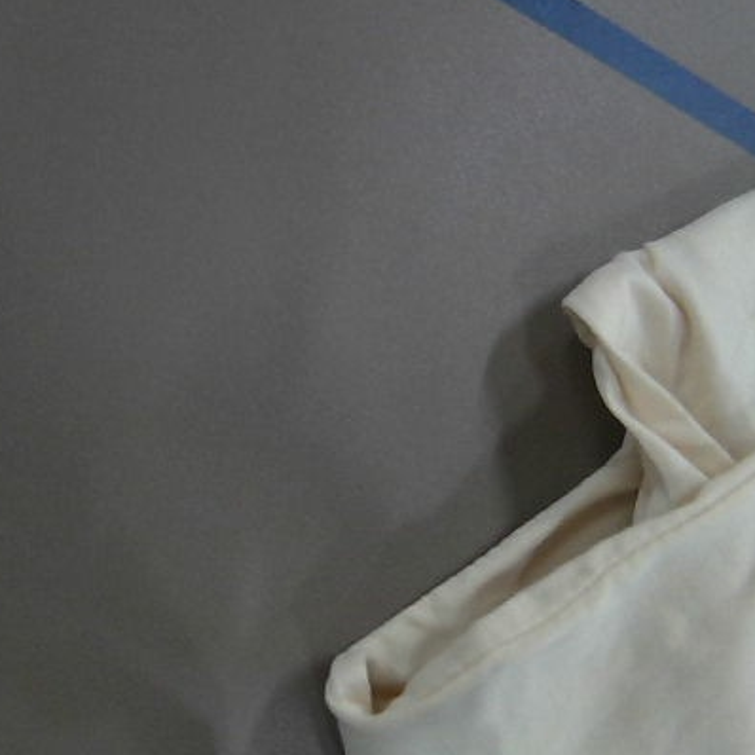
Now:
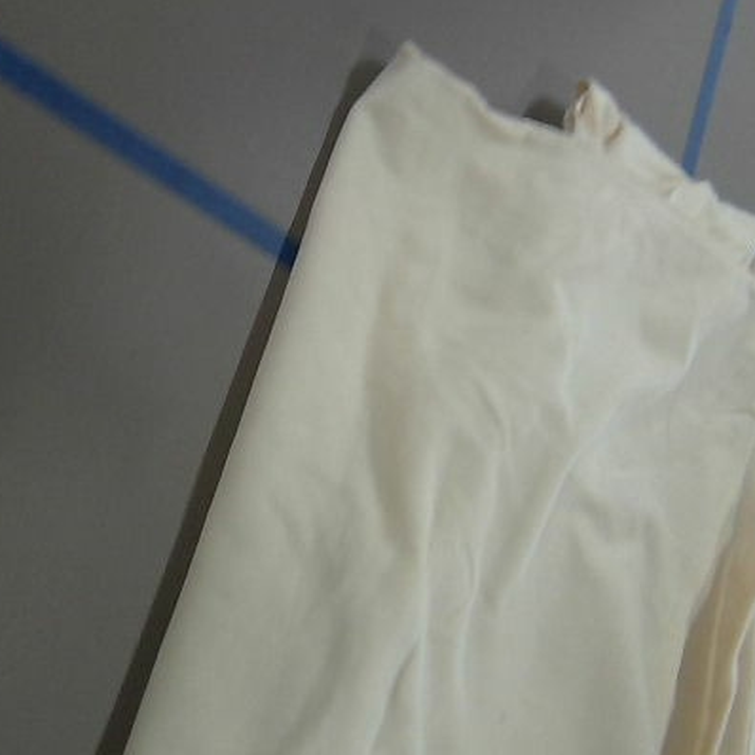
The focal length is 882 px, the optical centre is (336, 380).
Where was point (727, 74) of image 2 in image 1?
out of view
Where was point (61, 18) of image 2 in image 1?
out of view
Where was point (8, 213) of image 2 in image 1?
out of view
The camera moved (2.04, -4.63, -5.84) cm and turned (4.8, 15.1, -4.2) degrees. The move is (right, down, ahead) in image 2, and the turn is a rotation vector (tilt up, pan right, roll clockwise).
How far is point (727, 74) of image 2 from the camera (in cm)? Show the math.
Same point in image 1: out of view, so can't triangulate
Estimated depth ≈ 44.0 cm
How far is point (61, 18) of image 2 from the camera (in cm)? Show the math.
Same point in image 1: out of view, so can't triangulate
Estimated depth ≈ 23.9 cm
